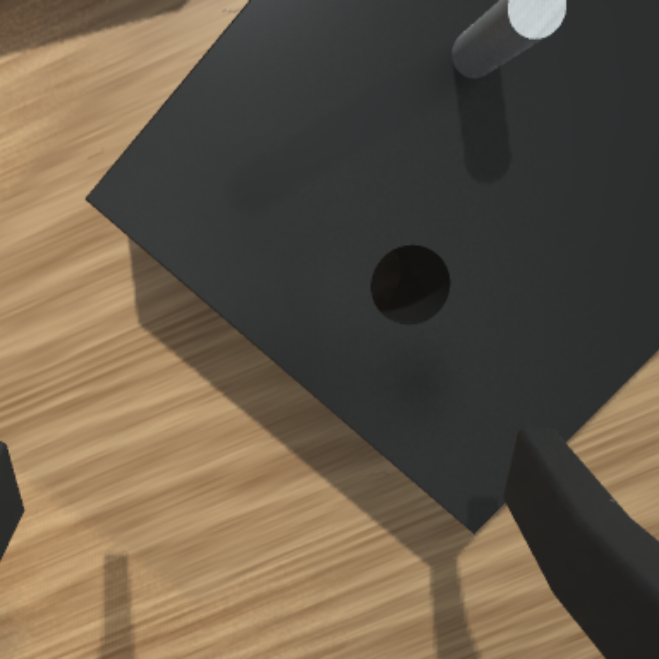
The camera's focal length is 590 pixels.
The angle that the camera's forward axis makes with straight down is 13°.
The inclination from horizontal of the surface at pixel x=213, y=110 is 0°.
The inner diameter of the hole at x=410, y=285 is 2 centimeters.
